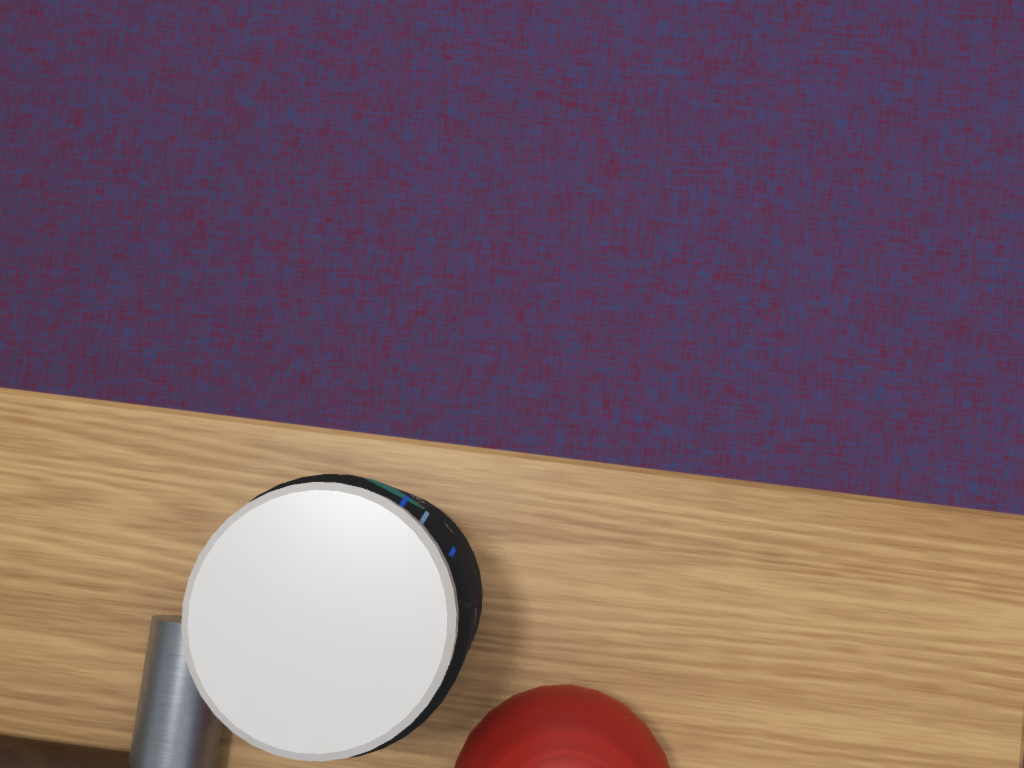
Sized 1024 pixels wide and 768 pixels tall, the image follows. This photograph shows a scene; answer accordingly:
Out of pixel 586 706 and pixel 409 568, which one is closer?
pixel 409 568

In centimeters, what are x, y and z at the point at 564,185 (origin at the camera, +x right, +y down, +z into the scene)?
(4.4, -16.7, 104.9)

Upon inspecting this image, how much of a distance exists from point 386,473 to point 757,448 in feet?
2.152

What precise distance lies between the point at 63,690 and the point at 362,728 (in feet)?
0.542

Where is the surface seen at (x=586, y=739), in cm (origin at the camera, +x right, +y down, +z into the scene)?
(2.1, 9.9, 34.8)

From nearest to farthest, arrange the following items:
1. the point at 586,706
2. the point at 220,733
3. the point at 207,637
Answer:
the point at 207,637, the point at 586,706, the point at 220,733

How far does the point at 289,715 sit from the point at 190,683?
107 mm

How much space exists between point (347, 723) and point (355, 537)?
0.139 feet

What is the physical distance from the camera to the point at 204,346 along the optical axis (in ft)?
3.393

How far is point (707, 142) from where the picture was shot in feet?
3.454

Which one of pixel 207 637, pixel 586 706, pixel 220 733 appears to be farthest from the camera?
pixel 220 733

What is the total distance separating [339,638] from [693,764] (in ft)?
0.535

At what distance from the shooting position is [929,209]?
1045mm

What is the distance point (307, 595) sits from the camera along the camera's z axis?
0.947 feet

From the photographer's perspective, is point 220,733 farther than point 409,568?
Yes

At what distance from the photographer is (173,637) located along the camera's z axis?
0.381m

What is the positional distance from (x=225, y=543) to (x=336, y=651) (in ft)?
0.118

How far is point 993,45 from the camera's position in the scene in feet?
3.483

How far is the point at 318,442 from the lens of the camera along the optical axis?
0.414 m

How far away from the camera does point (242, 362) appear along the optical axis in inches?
40.65

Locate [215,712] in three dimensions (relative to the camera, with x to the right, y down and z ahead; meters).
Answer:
(-0.068, 0.076, 0.287)

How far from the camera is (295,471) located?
413mm
